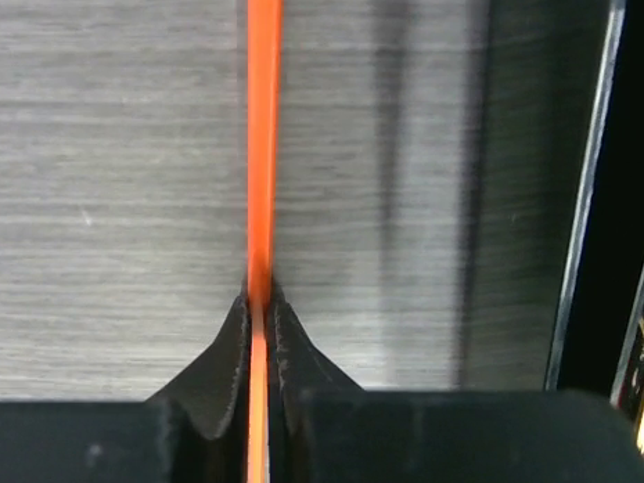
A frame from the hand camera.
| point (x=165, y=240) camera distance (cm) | 13.9 |
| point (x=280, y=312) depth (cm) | 13.2 |
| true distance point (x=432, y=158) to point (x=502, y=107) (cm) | 1.8 |
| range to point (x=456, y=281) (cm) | 14.7 |
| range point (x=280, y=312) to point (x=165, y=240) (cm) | 3.6 |
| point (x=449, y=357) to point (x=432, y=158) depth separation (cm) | 3.0 |
